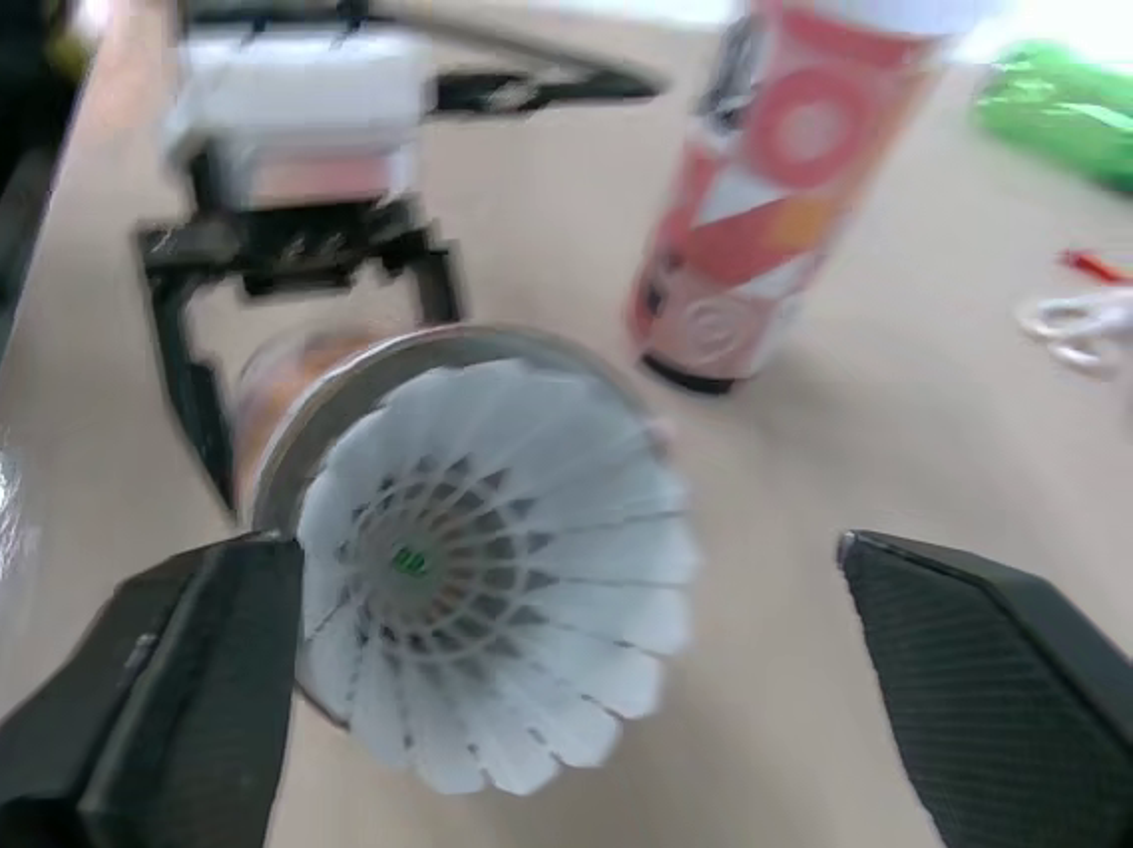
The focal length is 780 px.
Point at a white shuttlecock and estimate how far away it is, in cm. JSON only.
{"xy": [492, 532], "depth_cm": 15.7}
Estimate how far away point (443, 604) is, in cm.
15.7
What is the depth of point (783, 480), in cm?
29.9
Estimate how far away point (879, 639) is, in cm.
9.3
